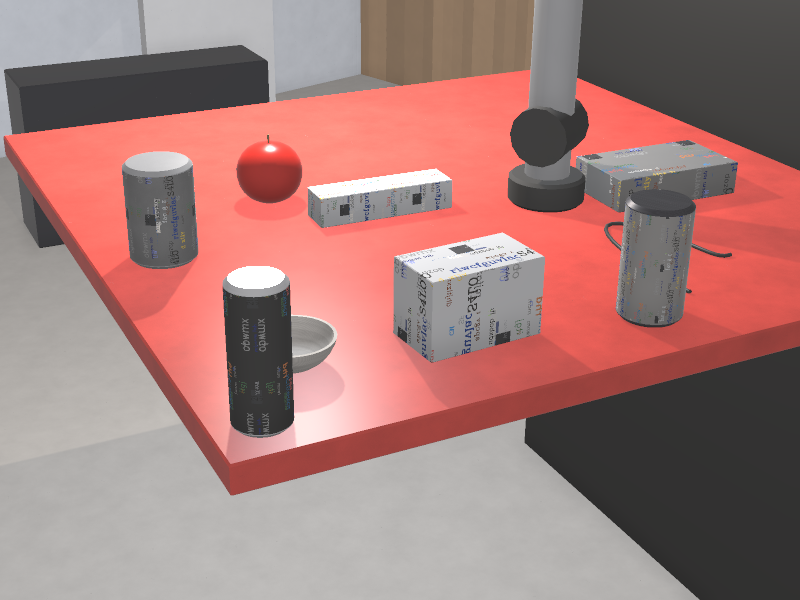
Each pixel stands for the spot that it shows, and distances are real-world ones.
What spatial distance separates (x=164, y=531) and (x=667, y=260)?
1281 mm

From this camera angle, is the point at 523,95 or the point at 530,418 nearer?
the point at 523,95

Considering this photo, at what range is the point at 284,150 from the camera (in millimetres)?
1457

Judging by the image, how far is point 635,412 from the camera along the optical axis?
2.063 metres

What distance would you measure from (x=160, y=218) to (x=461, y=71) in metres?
3.418

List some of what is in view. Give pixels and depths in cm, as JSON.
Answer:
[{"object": "can", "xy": [160, 209], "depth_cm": 127.2}]

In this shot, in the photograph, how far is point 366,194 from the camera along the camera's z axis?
1422mm

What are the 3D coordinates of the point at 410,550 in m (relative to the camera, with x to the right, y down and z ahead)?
(0.018, 0.433, 2.110)

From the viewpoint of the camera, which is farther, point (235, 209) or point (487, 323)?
point (235, 209)

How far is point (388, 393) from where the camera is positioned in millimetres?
1067

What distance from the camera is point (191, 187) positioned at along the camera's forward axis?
129.2cm

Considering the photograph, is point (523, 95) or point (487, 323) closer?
point (487, 323)

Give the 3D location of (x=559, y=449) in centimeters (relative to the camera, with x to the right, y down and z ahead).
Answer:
(30.2, 28.3, 231.3)

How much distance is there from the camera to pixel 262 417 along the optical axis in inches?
38.81

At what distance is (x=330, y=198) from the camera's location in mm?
1405

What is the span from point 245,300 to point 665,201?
0.440m

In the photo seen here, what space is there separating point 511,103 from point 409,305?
83.8cm

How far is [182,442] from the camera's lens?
2.419 meters
